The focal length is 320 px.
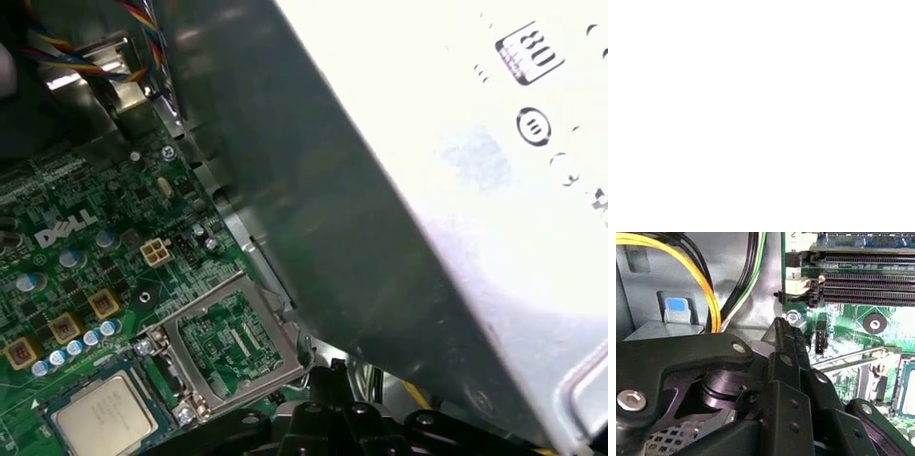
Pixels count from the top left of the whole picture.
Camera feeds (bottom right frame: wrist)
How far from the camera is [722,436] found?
77mm

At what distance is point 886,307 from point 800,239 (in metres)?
0.059

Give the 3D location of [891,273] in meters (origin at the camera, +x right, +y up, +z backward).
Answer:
(0.060, 0.034, -0.154)

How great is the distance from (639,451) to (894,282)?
13.3cm

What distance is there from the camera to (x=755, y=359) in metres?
0.124

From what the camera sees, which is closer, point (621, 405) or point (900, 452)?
point (621, 405)

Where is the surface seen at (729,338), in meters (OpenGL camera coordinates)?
(-0.013, 0.002, -0.116)

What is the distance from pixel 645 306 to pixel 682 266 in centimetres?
4.1

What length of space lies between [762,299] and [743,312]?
0.015 meters

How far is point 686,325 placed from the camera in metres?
0.207

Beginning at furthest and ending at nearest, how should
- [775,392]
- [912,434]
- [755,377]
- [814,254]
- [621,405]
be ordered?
[912,434]
[814,254]
[755,377]
[775,392]
[621,405]

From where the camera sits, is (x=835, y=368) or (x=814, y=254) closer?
(x=814, y=254)

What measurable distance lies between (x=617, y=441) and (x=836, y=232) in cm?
12.1

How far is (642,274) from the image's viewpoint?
201 millimetres

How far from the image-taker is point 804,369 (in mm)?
131

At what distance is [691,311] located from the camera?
205mm

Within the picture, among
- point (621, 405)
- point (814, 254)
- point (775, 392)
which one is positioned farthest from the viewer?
point (814, 254)

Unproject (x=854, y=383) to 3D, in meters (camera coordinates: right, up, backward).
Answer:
(0.053, -0.024, -0.189)

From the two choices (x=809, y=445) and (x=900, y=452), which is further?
(x=900, y=452)

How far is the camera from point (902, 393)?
0.586 feet

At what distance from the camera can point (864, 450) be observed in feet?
0.283

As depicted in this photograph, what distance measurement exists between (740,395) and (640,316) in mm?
134

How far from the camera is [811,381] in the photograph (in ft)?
0.400
